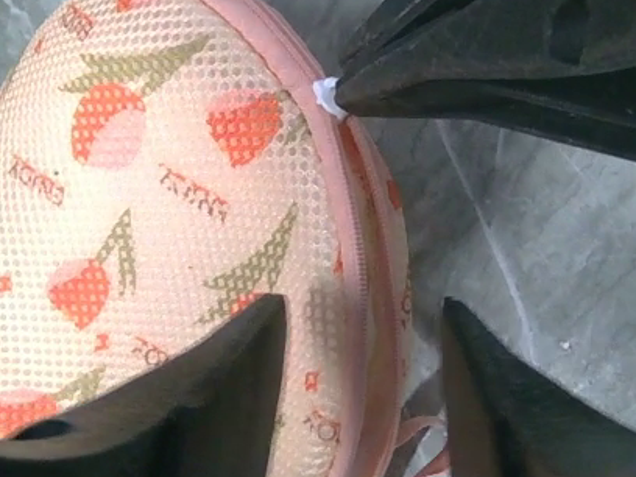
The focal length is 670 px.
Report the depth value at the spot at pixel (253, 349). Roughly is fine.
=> About 11 cm
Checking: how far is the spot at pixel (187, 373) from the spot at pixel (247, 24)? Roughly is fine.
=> About 10 cm
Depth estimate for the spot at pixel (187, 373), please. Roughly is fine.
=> About 10 cm
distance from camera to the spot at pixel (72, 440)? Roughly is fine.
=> About 7 cm
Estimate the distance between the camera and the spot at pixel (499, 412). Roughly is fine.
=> About 8 cm
